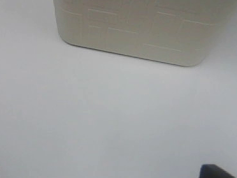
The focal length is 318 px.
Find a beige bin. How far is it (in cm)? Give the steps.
Position in the image: (149, 13)
Edge pixels: (54, 14), (230, 14)
Span in pixels = 230 - 54 = 176 px
True span ~ 17.9 cm
Depth = focal length * true span / span in pixels = 318 * 17.9 / 176 = 32.3 cm
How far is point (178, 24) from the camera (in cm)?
32.2
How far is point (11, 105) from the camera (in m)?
0.337
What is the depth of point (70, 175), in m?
0.296
